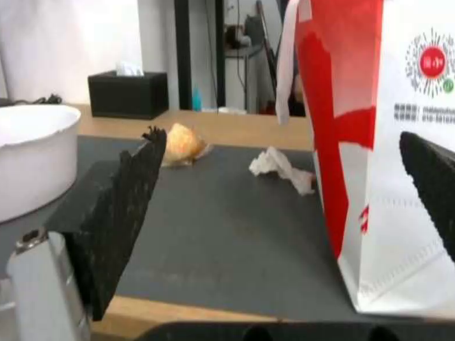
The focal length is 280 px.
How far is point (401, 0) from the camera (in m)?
0.249
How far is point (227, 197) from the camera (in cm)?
48.0
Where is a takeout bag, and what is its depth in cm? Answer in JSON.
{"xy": [399, 122], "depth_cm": 25.8}
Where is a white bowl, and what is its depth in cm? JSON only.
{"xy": [24, 154], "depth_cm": 39.5}
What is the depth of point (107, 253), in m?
0.079
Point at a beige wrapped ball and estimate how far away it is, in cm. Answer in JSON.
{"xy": [182, 145], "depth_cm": 56.6}
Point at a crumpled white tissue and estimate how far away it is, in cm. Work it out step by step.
Position in the image: (280, 167)
Opposite edges: (256, 157), (312, 181)
Size in pixels = sqrt((312 - 256)^2 + (181 - 157)^2) = 61 px
Actual size: about 12.1 cm
Depth = focal length * actual size / size in pixels = 280 * 12.1 / 61 = 55.5 cm
